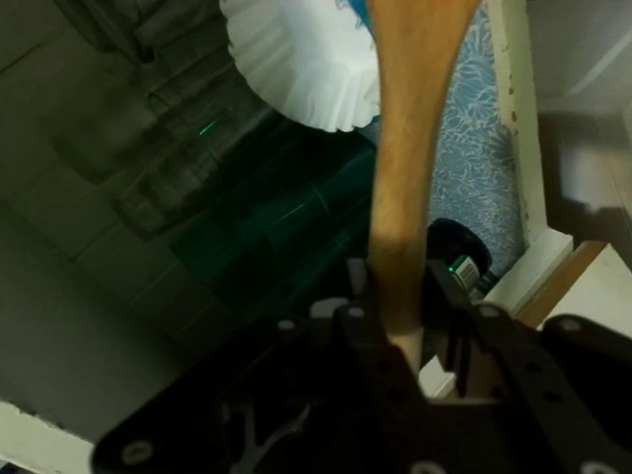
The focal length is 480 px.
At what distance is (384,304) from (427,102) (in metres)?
0.07

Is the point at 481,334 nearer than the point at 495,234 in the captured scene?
Yes

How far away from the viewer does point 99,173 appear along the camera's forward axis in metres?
0.41

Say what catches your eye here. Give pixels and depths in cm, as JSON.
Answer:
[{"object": "blue patterned liner", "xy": [475, 151], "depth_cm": 35.2}]

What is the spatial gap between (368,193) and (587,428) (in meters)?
0.38

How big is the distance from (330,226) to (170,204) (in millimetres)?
157

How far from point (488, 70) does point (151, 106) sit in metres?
0.27

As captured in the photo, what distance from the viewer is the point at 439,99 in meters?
0.14

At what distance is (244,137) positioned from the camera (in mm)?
434

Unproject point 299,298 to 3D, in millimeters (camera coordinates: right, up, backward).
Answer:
(-17, -62, -482)

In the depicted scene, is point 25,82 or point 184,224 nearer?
point 25,82

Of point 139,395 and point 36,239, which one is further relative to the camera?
point 36,239

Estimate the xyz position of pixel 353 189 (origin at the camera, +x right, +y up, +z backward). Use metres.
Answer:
(0.034, 0.043, -0.442)

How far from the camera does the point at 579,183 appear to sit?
45.2cm

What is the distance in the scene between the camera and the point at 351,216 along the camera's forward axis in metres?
0.46

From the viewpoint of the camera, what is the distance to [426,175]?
150mm

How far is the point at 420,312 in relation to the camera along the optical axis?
16.4 cm

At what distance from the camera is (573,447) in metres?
0.07
